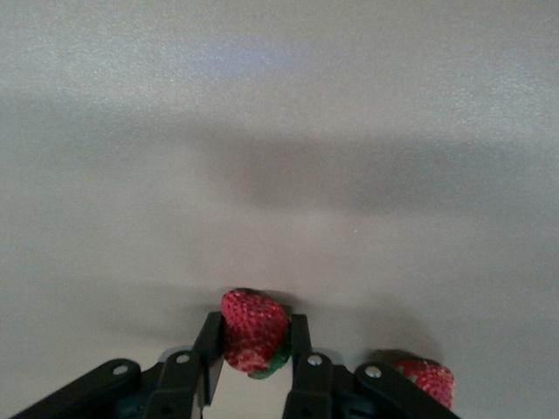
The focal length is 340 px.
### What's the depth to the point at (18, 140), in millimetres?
141 mm, roughly.

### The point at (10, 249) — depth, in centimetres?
I'd estimate 15.5 cm.

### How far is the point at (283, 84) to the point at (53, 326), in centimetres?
~15.9 cm

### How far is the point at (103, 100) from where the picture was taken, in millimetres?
Around 136 mm.

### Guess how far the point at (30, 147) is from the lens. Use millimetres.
Estimated at 142 mm.

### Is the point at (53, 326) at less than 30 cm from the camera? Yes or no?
Yes

